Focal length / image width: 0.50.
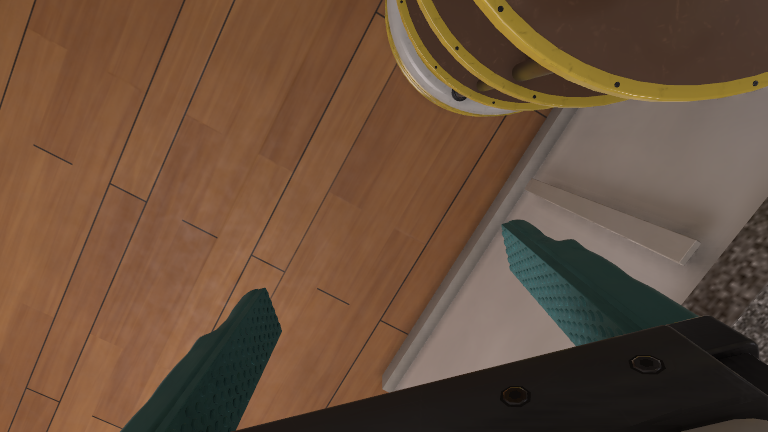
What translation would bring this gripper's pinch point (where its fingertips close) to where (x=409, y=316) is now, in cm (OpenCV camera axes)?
(9.2, 34.1, 127.2)

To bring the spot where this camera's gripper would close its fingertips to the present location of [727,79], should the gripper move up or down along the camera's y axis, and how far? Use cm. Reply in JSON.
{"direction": "up", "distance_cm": 17.2}

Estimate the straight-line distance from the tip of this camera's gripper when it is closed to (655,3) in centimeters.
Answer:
41.8

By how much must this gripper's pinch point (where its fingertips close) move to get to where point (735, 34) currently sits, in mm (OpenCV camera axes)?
(355, -214, 218)

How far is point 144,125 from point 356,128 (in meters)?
0.688

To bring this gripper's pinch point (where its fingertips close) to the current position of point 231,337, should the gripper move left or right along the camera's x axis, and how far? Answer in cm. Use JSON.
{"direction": "left", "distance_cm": 5.6}

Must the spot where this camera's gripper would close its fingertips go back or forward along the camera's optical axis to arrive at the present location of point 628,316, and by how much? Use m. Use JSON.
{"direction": "back", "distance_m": 0.093}

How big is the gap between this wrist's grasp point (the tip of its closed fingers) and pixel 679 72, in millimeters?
419

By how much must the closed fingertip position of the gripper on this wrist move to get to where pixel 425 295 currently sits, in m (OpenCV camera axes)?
(0.149, 0.260, 1.254)

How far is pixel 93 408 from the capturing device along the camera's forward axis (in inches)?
60.24

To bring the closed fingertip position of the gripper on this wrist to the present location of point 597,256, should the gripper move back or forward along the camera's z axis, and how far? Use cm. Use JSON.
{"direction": "back", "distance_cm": 6.1}

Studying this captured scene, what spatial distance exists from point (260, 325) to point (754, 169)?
0.734 metres

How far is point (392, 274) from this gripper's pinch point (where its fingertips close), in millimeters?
1246

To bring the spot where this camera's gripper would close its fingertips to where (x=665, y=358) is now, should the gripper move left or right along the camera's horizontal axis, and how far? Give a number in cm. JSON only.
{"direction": "right", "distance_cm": 4.2}

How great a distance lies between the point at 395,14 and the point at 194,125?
73.2 cm

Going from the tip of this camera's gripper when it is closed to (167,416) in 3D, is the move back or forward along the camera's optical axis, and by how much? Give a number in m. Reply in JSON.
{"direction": "back", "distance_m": 0.079}

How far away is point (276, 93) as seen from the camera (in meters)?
1.265

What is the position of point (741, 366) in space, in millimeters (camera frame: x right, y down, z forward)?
(63, 27, 70)

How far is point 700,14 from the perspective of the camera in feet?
1.302

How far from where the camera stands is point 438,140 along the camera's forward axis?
4.288 ft
